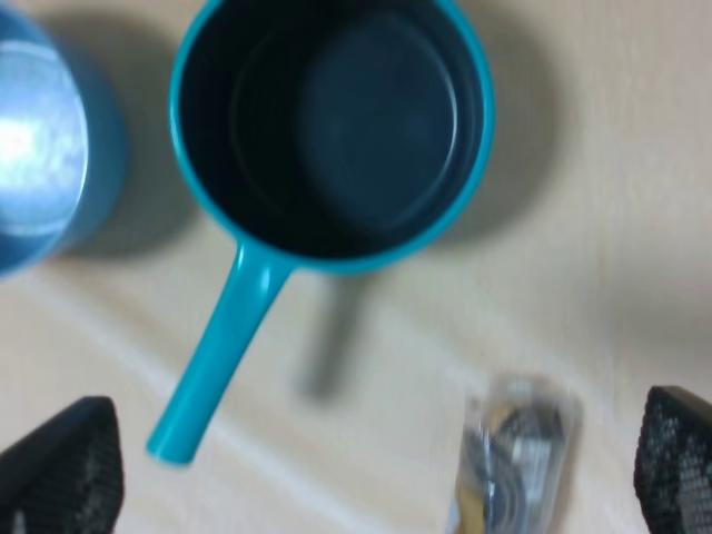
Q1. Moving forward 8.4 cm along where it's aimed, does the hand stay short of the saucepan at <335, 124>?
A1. Yes.

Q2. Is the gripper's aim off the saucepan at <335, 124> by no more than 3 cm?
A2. Yes.

